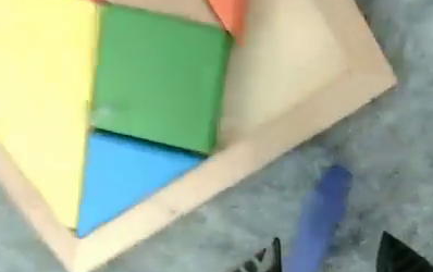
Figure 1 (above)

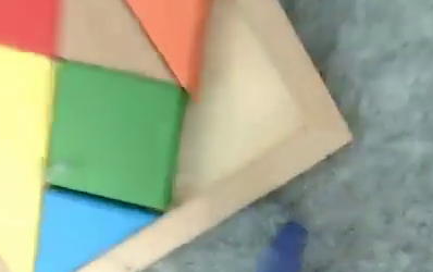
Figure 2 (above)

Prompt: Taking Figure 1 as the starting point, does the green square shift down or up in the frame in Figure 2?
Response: Down.

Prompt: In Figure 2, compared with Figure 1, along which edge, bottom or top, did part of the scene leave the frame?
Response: Bottom.

